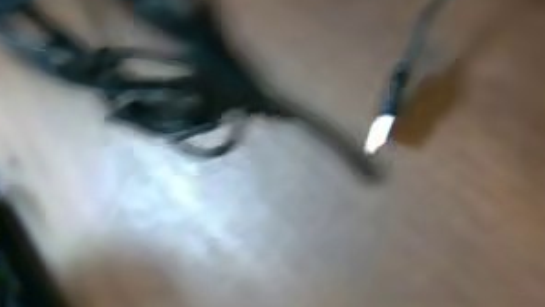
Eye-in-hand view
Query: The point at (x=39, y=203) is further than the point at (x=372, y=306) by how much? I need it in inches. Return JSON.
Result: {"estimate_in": 7.7}
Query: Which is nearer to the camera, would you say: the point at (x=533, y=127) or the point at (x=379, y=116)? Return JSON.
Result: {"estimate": "point at (x=533, y=127)"}
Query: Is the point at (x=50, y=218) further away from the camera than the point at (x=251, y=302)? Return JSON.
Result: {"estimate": true}
